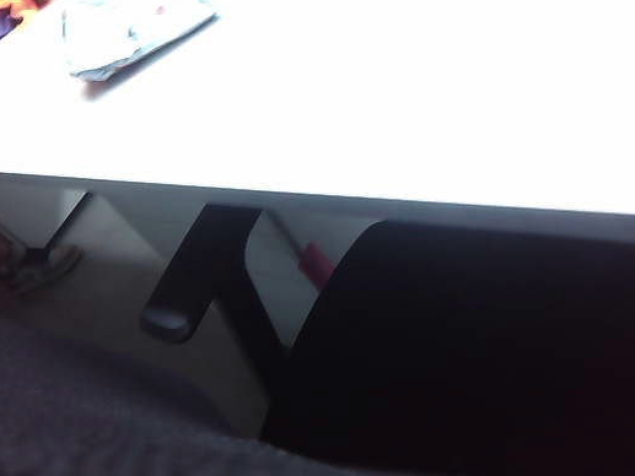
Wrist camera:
camera range to the spot at [601, 222] ... 30.9 centimetres.
the spot at [74, 124] distance from the spot at [601, 222] ... 61.0 centimetres.
the spot at [118, 314] distance to camera ... 169.2 centimetres.
